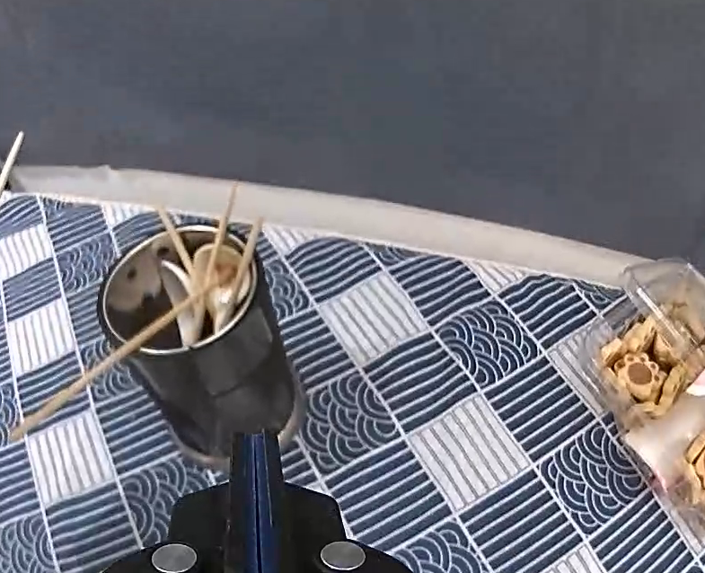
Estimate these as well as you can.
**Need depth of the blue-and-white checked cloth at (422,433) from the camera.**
16.7 in

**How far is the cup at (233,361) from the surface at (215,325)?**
1.6 in

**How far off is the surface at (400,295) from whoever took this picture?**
19.9 in

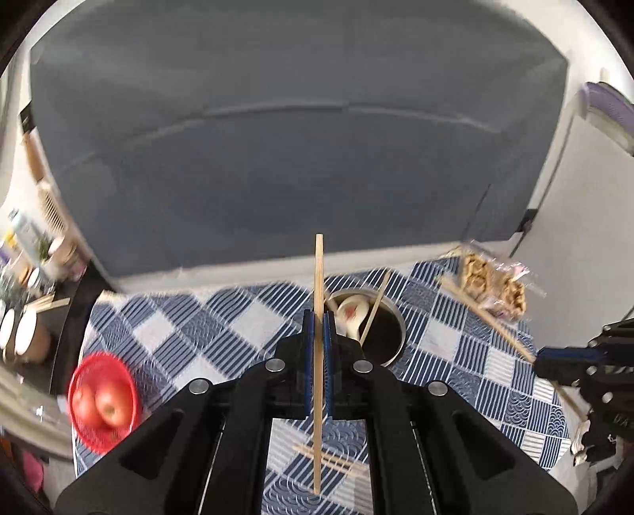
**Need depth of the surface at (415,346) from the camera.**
15.2 in

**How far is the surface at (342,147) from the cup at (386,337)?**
11.0 in

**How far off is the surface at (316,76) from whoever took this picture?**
10.5 in

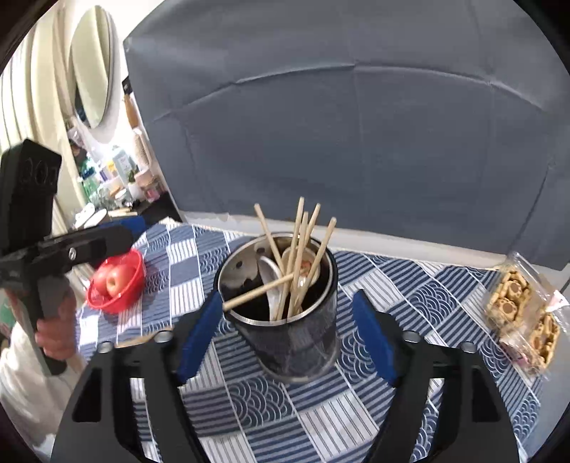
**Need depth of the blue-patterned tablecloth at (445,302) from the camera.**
10.6 in

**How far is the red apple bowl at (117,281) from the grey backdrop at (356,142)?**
20.0 in

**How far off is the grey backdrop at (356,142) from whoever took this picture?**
12.3 in

